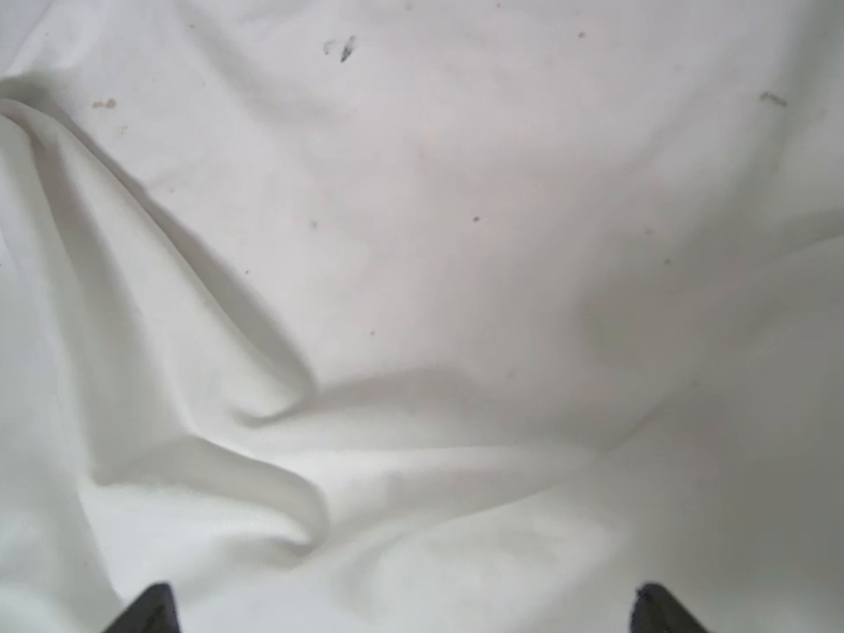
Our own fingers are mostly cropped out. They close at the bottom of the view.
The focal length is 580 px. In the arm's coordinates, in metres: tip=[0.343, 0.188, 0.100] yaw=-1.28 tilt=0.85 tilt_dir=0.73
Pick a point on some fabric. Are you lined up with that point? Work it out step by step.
Fabric: at (475, 206)
Where the gripper would land if it went straight down: (526, 564)
Error right in the image ≈ -0.008 m
Error up in the image ≈ 0.103 m
Image right, in the arm's axes = (cos(yaw), sin(yaw)) = (cos(-1.28), sin(-1.28)) = (0.287, -0.958)
Image up, in the arm's axes = (-sin(yaw), cos(yaw)) = (0.958, 0.287)
Move = error right × image right + error up × image up = -0.008 × (0.287, -0.958) + 0.103 × (0.958, 0.287) = (0.096, 0.037) m
Target = tip + move = (0.343, 0.188) + (0.096, 0.037) = (0.439, 0.225) m
Length of the move = √(0.096² + 0.037²) = 0.103 m
Lined up (within 0.02 m)? 0.103 ≥ 0.02, so no
